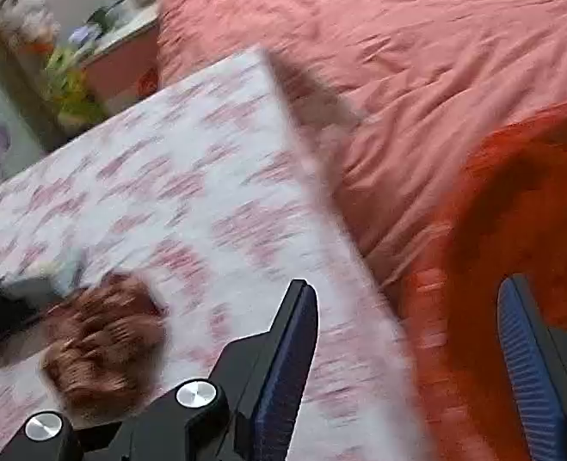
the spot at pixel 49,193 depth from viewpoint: 48.7 centimetres
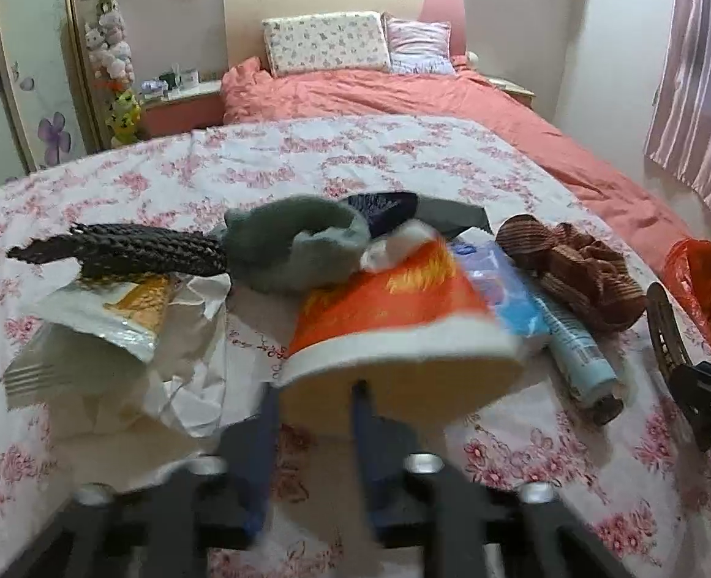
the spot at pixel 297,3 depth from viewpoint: 162.7 centimetres
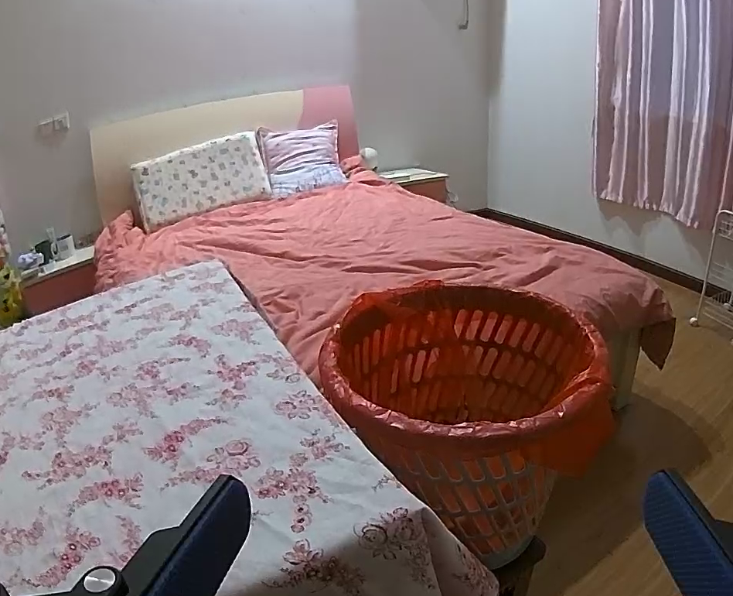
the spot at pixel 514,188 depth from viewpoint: 320.0 centimetres
